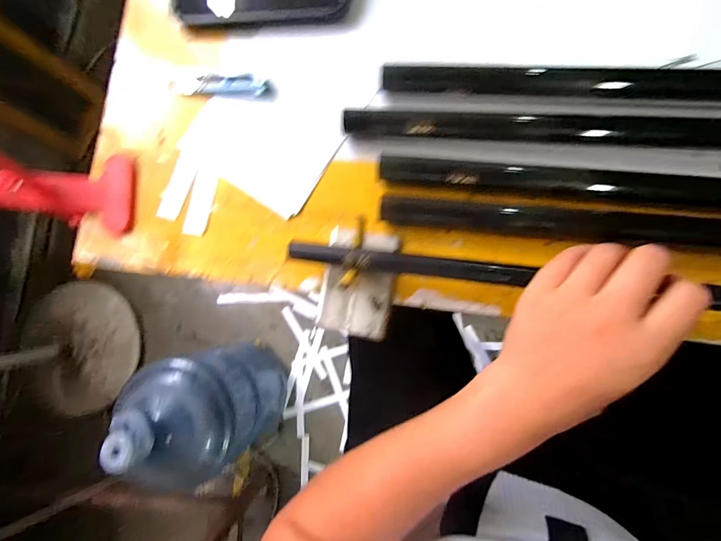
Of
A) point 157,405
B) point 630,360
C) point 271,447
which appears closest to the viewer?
point 630,360

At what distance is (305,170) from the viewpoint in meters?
0.309

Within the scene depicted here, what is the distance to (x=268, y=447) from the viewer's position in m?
0.989

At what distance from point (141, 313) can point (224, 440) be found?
587 mm

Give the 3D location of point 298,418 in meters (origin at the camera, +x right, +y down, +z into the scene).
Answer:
(-0.174, 0.412, 1.003)

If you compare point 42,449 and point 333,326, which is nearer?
point 333,326

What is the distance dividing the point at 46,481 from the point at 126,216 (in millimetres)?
1463

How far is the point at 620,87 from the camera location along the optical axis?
267 millimetres

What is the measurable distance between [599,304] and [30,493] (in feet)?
5.673

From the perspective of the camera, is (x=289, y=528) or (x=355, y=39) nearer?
(x=289, y=528)

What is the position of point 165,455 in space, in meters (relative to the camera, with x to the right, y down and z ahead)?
(-0.365, 0.345, 0.673)

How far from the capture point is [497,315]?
0.899 ft

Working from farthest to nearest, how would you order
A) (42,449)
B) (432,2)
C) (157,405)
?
(42,449) > (157,405) > (432,2)

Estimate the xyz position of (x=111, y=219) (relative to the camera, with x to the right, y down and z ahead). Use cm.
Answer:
(-22.2, -4.5, 32.0)

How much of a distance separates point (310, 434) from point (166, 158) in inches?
34.42

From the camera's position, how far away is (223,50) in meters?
0.326

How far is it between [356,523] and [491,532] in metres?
0.142

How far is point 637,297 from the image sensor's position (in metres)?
0.200

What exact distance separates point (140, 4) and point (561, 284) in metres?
0.439

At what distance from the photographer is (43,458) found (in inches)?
47.83

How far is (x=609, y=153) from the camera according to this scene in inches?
10.95

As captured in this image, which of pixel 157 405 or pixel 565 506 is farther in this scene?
pixel 157 405

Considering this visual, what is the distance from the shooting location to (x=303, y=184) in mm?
307
